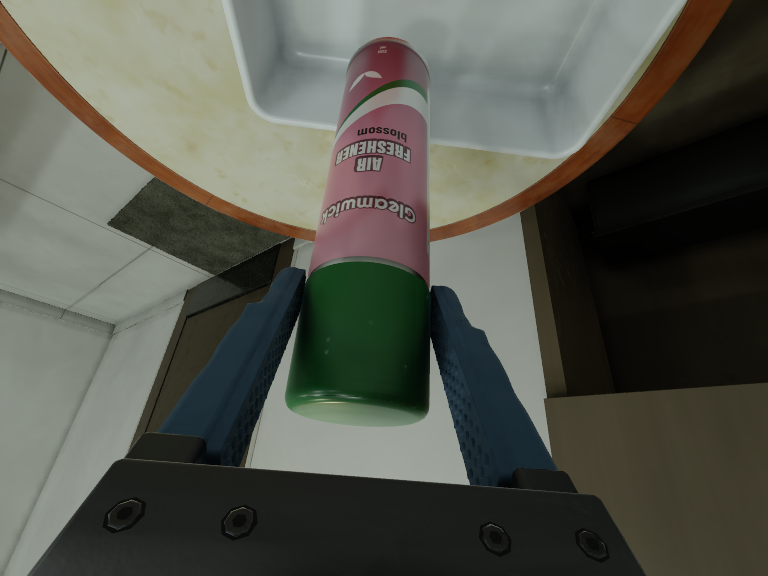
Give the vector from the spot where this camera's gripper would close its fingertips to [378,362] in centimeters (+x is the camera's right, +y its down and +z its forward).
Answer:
(0.6, 2.2, -4.8)

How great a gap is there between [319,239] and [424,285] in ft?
0.163

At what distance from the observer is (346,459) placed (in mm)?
868

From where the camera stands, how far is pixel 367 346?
4.78 inches

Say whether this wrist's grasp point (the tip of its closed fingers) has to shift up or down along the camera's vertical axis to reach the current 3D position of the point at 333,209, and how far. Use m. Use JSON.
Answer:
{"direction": "up", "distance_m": 0.037}

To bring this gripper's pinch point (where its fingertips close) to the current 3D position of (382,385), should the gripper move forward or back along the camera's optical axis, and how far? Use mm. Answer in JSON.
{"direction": "back", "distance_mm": 52}

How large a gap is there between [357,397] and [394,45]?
0.206 m

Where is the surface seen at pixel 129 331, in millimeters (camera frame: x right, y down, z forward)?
(-1693, 289, 2392)

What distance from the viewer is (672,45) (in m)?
0.300

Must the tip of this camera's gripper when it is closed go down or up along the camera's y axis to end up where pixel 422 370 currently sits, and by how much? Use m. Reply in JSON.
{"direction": "down", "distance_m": 0.028}

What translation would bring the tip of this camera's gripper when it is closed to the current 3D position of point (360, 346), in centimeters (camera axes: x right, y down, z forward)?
(0.0, 1.7, -4.7)

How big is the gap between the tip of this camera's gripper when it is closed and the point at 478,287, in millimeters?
713

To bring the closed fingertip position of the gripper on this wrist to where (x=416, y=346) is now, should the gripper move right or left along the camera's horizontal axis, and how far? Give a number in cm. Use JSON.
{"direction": "right", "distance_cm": 2.0}

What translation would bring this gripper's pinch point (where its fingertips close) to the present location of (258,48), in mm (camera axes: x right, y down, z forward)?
(-89, -188, 110)

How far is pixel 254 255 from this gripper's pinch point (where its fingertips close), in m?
1.611

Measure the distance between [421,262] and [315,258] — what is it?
45mm

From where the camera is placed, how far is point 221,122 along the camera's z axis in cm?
39.6

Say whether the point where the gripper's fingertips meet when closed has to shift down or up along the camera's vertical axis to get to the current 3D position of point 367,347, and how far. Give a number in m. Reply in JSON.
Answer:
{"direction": "down", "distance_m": 0.018}

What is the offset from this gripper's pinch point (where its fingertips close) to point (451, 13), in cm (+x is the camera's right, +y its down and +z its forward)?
(6.2, -22.2, 12.0)

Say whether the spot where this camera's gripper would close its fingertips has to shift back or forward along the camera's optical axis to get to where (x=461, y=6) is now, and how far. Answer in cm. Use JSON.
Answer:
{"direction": "forward", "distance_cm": 11.5}
